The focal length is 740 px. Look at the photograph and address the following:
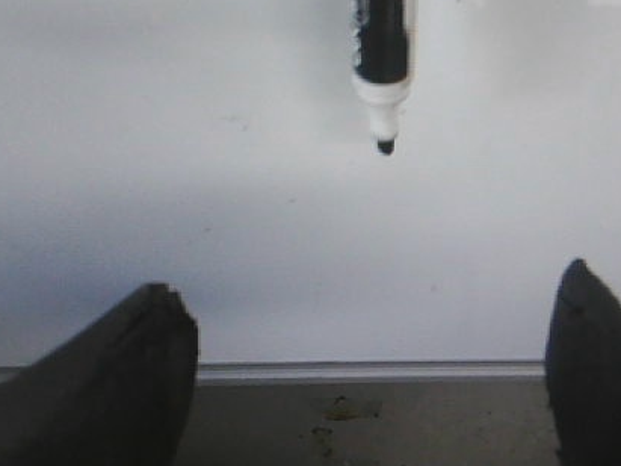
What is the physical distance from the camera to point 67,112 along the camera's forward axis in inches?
8.70

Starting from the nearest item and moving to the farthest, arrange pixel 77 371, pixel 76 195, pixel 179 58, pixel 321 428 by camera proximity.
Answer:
pixel 77 371, pixel 179 58, pixel 76 195, pixel 321 428

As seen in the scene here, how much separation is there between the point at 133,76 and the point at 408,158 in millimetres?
85

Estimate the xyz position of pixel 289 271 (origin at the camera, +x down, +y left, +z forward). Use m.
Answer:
(0.014, 0.008, 0.283)

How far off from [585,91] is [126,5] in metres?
0.127

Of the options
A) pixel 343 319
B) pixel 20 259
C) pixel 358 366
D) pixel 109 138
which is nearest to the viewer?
pixel 109 138

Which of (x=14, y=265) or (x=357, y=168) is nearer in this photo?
(x=357, y=168)

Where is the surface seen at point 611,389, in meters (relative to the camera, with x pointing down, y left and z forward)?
(0.019, -0.038, 0.092)

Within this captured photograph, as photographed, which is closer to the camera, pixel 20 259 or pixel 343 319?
pixel 20 259

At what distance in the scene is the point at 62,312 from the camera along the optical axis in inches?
12.31

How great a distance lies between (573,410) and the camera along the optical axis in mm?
101

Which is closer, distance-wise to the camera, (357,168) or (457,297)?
(357,168)

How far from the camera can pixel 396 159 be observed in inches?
9.08

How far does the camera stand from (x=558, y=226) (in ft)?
0.835

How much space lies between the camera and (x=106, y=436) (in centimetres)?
9.0

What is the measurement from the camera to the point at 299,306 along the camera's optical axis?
0.998ft

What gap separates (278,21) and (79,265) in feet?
0.455

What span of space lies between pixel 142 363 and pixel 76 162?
15.3 cm

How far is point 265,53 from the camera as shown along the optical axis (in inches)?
7.84

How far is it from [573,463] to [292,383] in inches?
10.14

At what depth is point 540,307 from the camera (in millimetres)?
299

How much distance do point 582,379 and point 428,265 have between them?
0.178 metres

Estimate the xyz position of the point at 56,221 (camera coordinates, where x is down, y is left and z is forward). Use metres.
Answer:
(-0.004, 0.086, 0.263)
